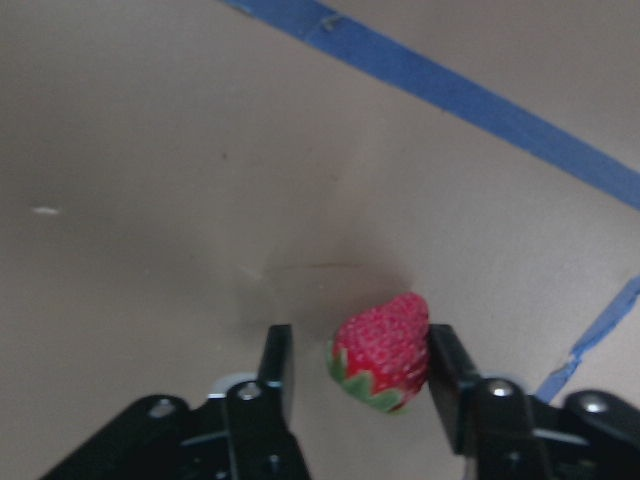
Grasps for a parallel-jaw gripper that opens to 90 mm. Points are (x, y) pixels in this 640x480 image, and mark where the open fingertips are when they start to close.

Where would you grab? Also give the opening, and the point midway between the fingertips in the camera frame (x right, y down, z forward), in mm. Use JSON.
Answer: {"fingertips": [[296, 372], [468, 290]], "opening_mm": 63, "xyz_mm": [17, 31, 155]}

